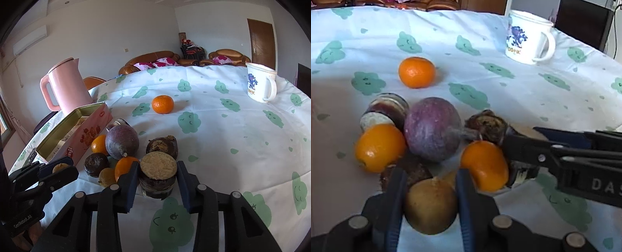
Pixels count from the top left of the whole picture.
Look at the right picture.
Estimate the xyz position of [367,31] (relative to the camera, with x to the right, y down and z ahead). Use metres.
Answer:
(-0.177, -0.173, 0.394)

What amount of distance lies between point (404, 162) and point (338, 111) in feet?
0.39

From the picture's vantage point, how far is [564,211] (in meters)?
0.18

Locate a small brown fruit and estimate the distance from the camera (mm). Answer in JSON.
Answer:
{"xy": [430, 211], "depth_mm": 95}

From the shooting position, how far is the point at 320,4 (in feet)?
8.26

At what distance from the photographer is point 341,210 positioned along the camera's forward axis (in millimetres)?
144

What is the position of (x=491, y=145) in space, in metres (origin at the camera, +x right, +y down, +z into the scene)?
(0.019, 0.015, 0.187)

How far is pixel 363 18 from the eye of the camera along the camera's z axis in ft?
1.29

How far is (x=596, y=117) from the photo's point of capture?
1.153 ft

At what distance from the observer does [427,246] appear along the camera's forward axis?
140mm

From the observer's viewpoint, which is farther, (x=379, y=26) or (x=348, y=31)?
(x=379, y=26)

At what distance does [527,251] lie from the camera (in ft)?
0.22

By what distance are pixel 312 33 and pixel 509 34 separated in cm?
38.1

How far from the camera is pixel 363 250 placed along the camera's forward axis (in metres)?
0.07

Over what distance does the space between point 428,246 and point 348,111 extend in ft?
0.54

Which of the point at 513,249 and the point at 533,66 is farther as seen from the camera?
the point at 533,66

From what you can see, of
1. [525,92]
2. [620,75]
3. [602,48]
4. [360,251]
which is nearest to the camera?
[360,251]

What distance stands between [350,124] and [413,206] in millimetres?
157
